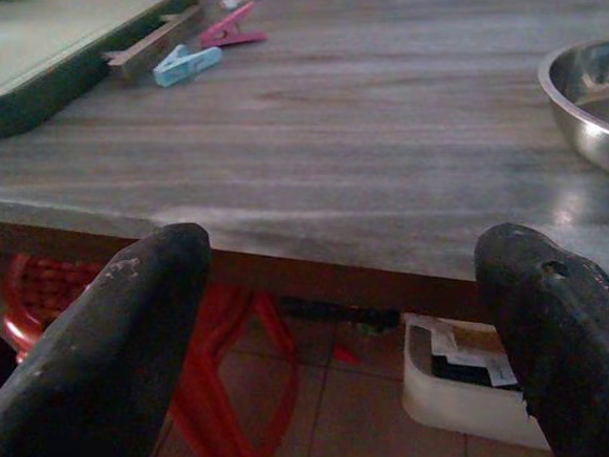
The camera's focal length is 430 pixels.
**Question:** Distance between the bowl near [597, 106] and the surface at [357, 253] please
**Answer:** ~15.4 cm

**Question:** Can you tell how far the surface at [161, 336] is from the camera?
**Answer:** ~7.5 cm

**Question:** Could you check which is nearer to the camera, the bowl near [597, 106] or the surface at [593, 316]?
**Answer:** The surface at [593, 316]

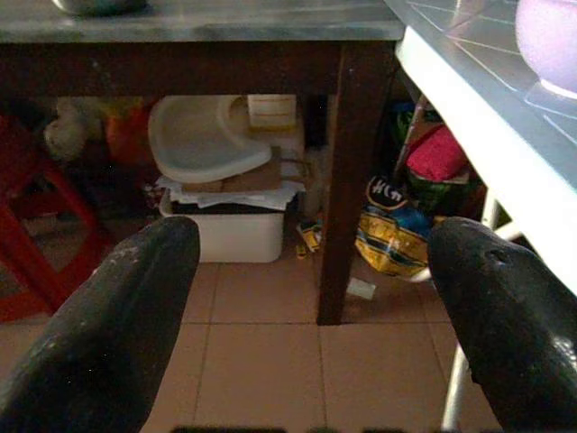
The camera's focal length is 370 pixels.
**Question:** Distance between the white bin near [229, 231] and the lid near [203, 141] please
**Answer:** ~25.5 cm

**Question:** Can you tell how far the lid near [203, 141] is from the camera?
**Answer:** ~100.0 cm

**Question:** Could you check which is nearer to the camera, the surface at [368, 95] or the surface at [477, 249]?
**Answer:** The surface at [477, 249]

